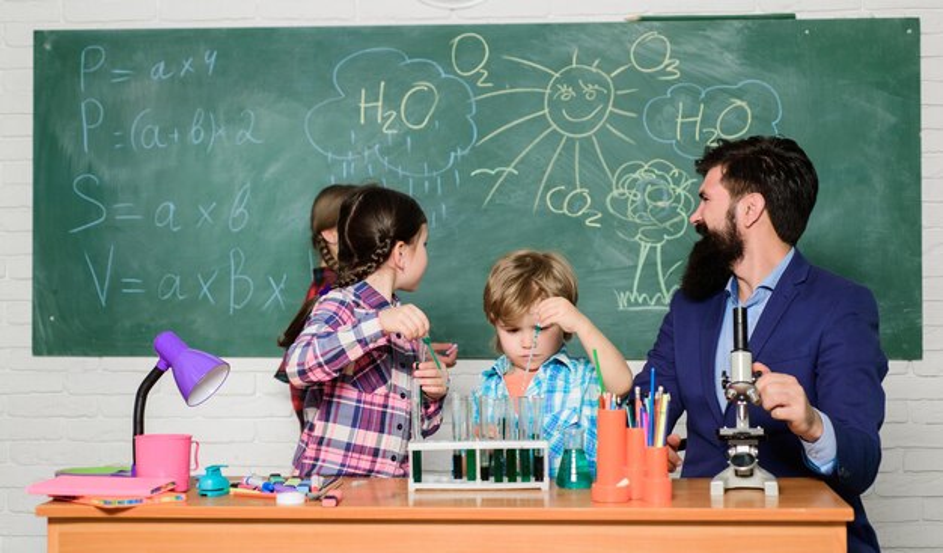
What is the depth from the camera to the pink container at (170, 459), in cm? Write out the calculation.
Opposite edges: (135, 462), (197, 462)
Actual size parallel to the image plane ~ 11.6 cm
Size in the image = 197 - 135 = 62 px
Focal length ~ 1170 px
Depth = focal length * actual size / size in the image = 1170 * 11.6 / 62 = 218.9 cm
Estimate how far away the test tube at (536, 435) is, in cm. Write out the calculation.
Opposite edges: (533, 396), (540, 480)
Actual size parallel to the image plane ~ 15.4 cm
Size in the image = sqrt((540 - 533)**2 + (480 - 396)**2) = 84 px
Depth = focal length * actual size / size in the image = 1170 * 15.4 / 84 = 214.5 cm
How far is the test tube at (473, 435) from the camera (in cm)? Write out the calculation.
Opposite edges: (476, 396), (471, 480)
Actual size parallel to the image plane ~ 15.4 cm
Size in the image = sqrt((476 - 471)**2 + (480 - 396)**2) = 84 px
Depth = focal length * actual size / size in the image = 1170 * 15.4 / 84 = 214.5 cm
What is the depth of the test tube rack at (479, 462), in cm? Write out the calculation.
Opposite edges: (409, 467), (549, 465)
Actual size parallel to the image plane ~ 25.1 cm
Size in the image = sqrt((549 - 409)**2 + (467 - 465)**2) = 140 px
Depth = focal length * actual size / size in the image = 1170 * 25.1 / 140 = 209.8 cm
